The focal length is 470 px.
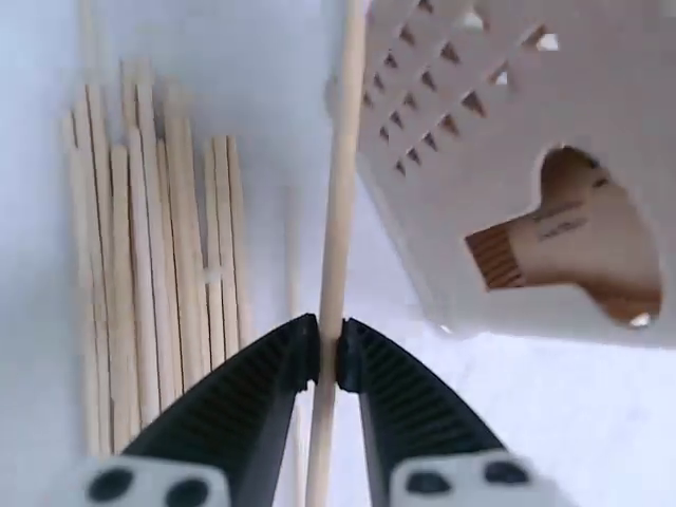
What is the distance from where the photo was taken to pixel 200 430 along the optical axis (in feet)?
0.288

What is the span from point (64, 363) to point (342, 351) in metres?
0.130

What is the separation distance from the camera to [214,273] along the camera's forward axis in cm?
20.6

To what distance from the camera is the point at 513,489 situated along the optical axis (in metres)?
0.072

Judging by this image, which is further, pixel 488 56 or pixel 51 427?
pixel 51 427

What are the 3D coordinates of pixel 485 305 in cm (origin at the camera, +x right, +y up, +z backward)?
(5.4, -2.1, -18.9)

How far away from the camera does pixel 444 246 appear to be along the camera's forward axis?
19.2cm

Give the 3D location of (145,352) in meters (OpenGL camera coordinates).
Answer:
(-0.083, -0.040, -0.196)

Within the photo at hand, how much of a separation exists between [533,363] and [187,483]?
0.209 meters

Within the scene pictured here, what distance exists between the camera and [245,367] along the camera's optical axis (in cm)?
10.9

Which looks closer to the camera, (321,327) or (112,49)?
(321,327)

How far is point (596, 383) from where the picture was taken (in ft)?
0.826

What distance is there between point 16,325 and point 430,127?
0.573 ft

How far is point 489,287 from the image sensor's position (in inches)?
7.16

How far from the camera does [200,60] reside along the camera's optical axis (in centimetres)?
21.0

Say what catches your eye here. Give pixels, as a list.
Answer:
- single chopstick (345, 180)

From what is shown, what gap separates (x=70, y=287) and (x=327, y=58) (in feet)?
0.493
